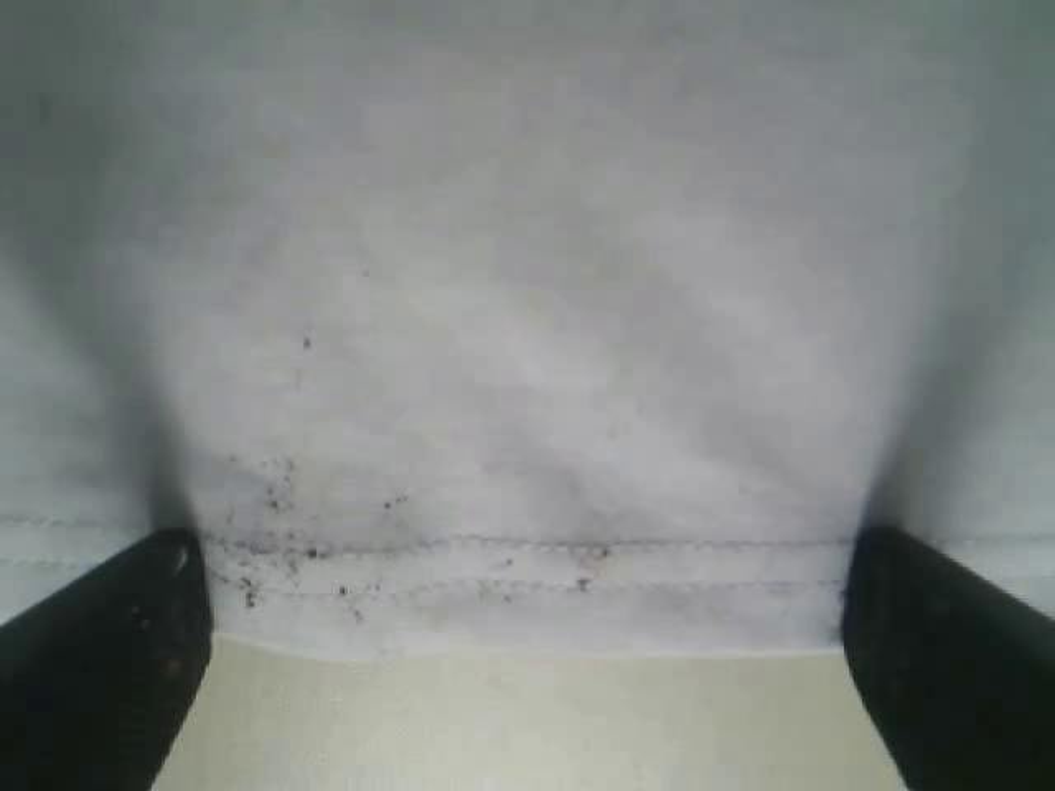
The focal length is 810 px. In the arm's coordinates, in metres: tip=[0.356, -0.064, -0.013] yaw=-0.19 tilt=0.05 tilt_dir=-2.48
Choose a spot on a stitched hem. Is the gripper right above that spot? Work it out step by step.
Stitched hem: pixel (543, 571)
Where the gripper would land: (534, 590)
Gap right in the picture ~ 0.001 m
Gap up in the picture ~ 0.003 m
Picture right, in the arm's axes = (cos(yaw), sin(yaw)) = (cos(-0.19), sin(-0.19)) = (0.982, -0.189)
Picture up, in the arm's axes = (-sin(yaw), cos(yaw)) = (0.189, 0.982)
Move = gap right * picture right + gap up * picture up = 0.001 * (0.982, -0.189) + 0.003 * (0.189, 0.982) = (0.002, 0.003) m
Target = tip + move = (0.356, -0.064) + (0.002, 0.003) = (0.358, -0.061) m
Length of the move = sqrt(0.002**2 + 0.003**2) = 0.004 m
Lined up (within 0.02 m)? 0.004 < 0.02, so yes
